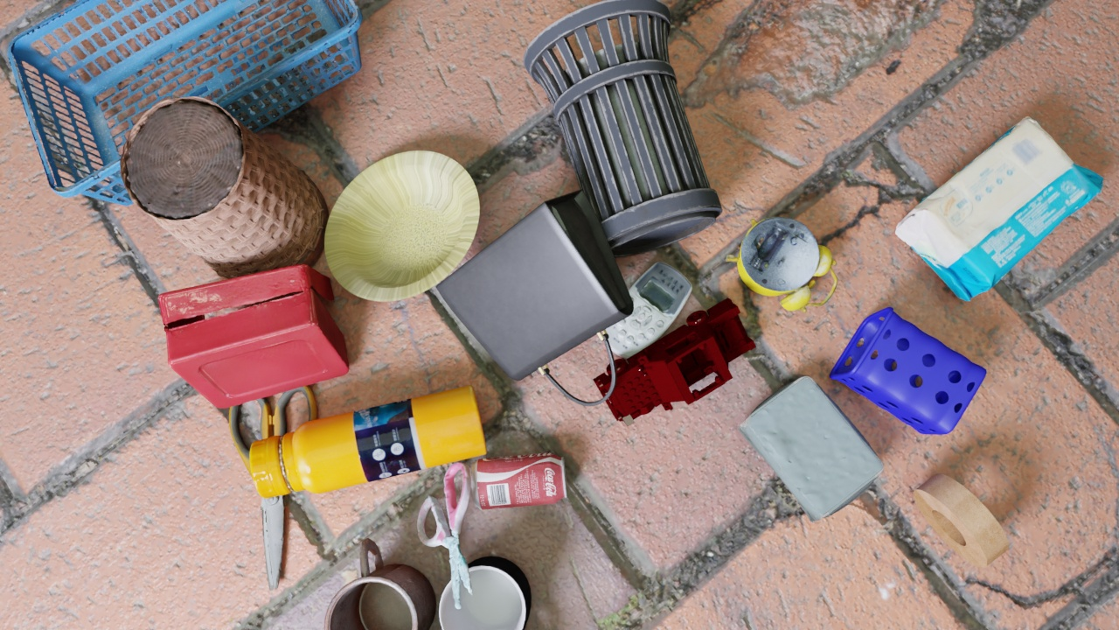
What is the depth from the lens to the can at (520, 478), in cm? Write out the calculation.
Edges: (475, 484), (565, 477)
True span across the view: about 9.5 cm
Span in pixels = sqrt((565 - 475)^2 + (484 - 477)^2) = 90 px
Focal length: about 800 px
Depth = focal length * true span / span in pixels = 800 * 9.5 / 90 = 84.4 cm
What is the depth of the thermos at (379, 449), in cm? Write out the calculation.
Edges: (248, 471), (481, 420)
True span across the view: about 25.0 cm
Span in pixels = sqrt((481 - 248)^2 + (471 - 420)^2) = 239 px
Depth = focal length * true span / span in pixels = 800 * 25.0 / 239 = 83.7 cm
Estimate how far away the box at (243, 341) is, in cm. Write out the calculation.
Edges: (167, 360), (337, 325)
True span across the view: about 18.2 cm
Span in pixels = sqrt((337 - 167)^2 + (360 - 325)^2) = 174 px
Depth = focal length * true span / span in pixels = 800 * 18.2 / 174 = 83.7 cm
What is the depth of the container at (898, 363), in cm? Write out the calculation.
Edges: (852, 337), (967, 408)
True span across the view: about 14.0 cm
Span in pixels = sqrt((967 - 852)^2 + (408 - 337)^2) = 135 px
Depth = focal length * true span / span in pixels = 800 * 14.0 / 135 = 83.0 cm
